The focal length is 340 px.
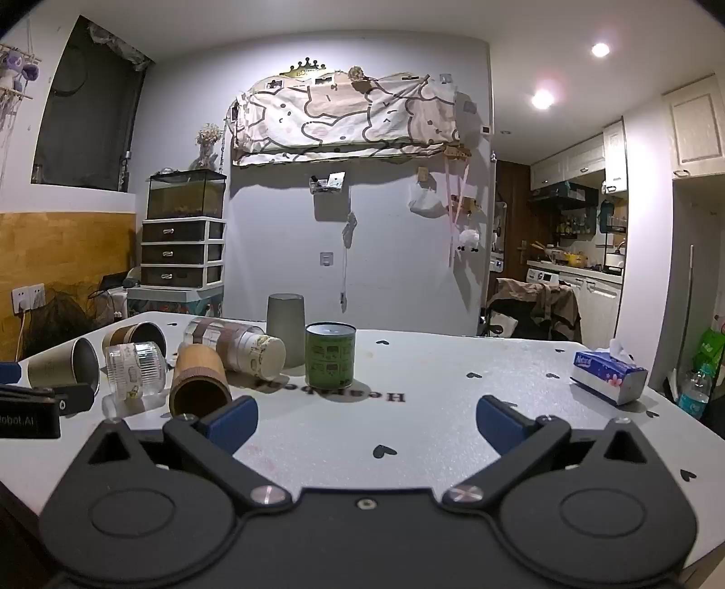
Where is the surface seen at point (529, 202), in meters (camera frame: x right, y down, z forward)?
(1.730, -1.217, 3.234)

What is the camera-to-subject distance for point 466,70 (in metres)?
1.18

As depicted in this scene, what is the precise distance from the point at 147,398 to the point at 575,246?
3583 millimetres

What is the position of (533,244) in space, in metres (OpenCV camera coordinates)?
(1.694, -0.727, 3.171)

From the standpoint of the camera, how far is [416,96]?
3.938ft

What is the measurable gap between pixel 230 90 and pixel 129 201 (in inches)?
29.36

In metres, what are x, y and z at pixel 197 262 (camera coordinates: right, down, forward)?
(-0.676, -0.204, 1.195)

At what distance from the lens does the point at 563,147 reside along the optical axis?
2.33m

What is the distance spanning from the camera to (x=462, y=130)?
1236 mm

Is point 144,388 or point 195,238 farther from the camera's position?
point 195,238

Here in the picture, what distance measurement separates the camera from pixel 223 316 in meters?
1.45

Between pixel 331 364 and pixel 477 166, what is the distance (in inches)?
45.97

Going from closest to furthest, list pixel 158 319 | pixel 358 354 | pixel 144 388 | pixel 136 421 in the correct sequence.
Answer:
pixel 136 421 → pixel 144 388 → pixel 358 354 → pixel 158 319

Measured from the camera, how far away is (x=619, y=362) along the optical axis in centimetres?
43.5

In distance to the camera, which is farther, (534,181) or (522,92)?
(534,181)

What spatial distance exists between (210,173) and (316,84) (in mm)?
605

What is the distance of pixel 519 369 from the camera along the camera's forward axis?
0.59 metres

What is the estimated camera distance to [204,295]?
1248mm

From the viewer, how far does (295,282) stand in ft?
4.66

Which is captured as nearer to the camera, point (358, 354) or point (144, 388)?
point (144, 388)

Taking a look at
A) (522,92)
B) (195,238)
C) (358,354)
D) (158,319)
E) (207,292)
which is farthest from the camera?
(522,92)

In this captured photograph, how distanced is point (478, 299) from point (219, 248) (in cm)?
114.1

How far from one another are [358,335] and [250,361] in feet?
1.09
